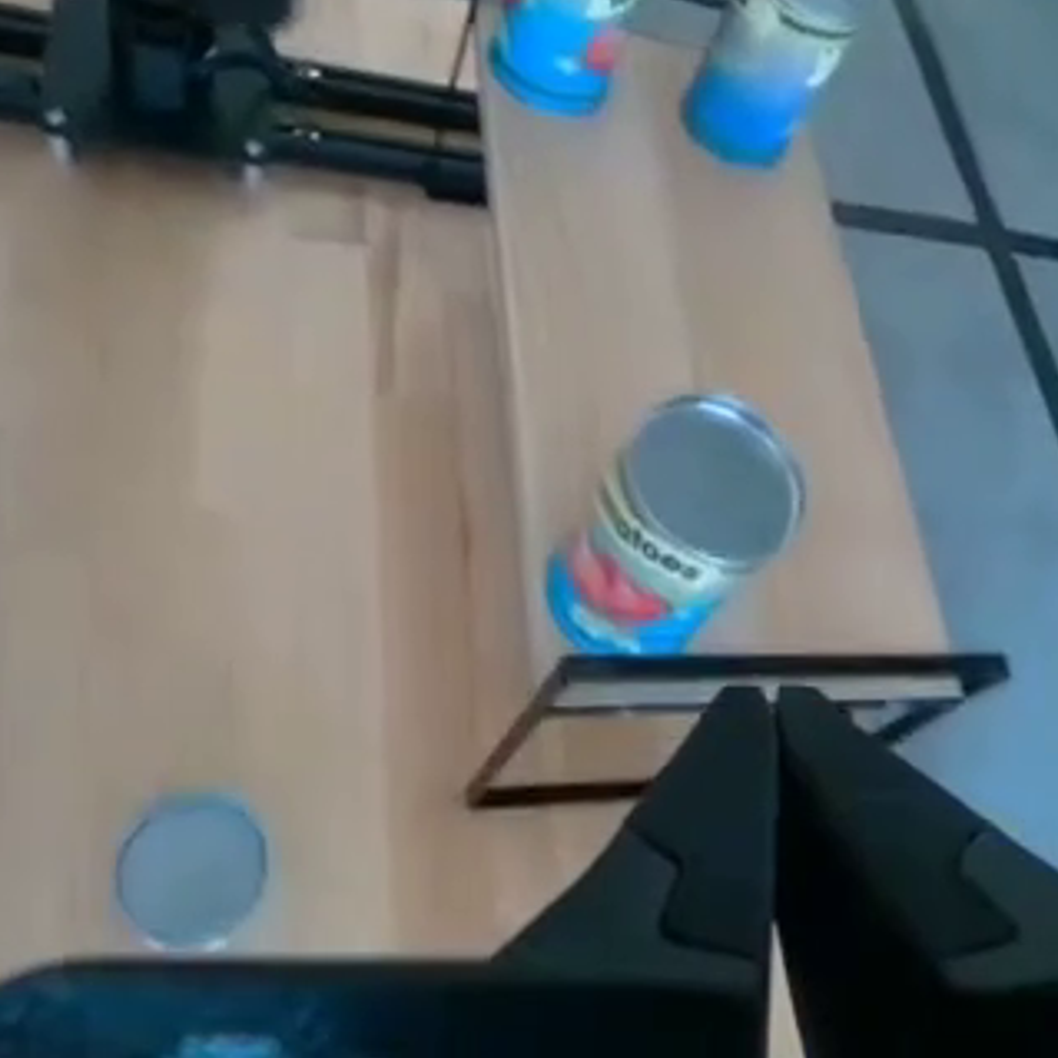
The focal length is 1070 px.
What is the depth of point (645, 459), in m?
0.369
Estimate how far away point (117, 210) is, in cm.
62.0
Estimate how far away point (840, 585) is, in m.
0.493
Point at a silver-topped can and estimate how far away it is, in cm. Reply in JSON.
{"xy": [694, 519], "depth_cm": 36.6}
